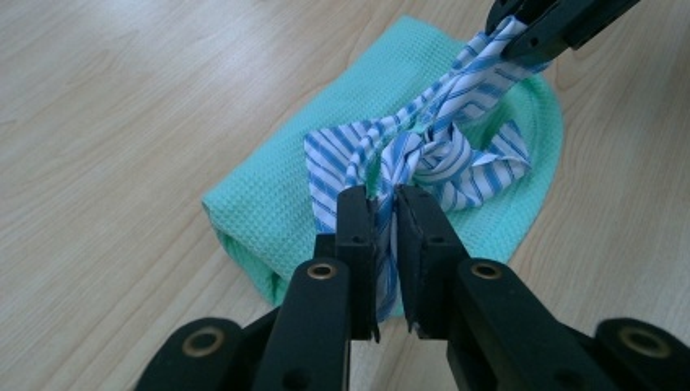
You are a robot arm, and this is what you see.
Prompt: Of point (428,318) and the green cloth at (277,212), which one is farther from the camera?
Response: the green cloth at (277,212)

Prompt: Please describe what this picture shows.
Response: Black gripper jaws at the bottom and upper right hold parts of a knotted blue-and-white striped strip of fabric over a folded teal cloth on a light wood-grain surface.

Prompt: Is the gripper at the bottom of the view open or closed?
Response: The gripper is nearly closed, with its jaws around a strip of fabric.

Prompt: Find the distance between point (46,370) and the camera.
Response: 15.1 cm

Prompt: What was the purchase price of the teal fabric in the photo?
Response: The photo cannot show that.

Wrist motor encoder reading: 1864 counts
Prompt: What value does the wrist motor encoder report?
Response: The wrist motor encoder reports 1864 counts.

